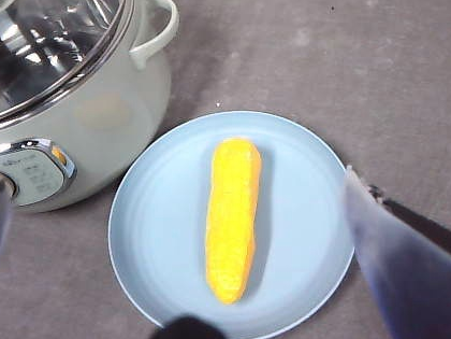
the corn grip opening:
0.035 m
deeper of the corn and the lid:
the lid
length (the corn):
0.129 m
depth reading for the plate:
0.412 m
